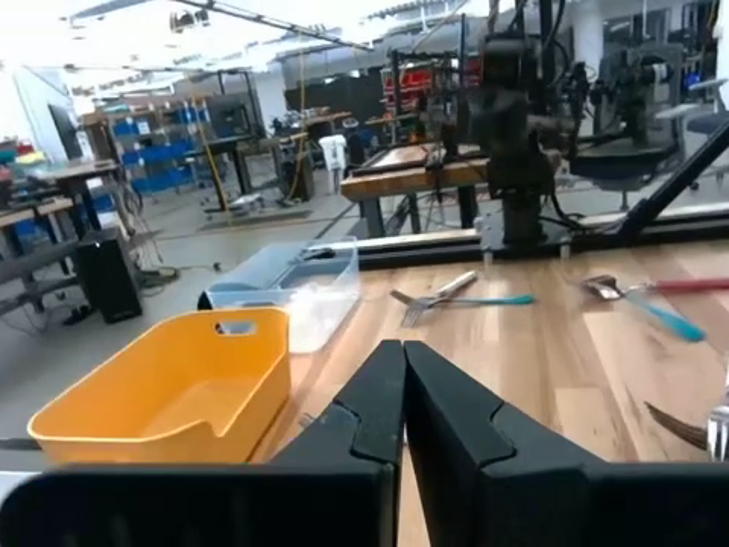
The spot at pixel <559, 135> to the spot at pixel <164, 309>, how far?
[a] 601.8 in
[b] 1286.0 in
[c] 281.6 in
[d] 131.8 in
d
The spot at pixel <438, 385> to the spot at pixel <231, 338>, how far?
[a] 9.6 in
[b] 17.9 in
b
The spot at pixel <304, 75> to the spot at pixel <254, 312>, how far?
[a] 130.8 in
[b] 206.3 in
b
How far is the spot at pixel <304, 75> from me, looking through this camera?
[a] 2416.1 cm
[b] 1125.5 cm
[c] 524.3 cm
c
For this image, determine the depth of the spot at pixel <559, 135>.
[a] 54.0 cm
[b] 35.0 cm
a
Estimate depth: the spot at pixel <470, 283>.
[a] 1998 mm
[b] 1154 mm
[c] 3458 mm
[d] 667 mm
d
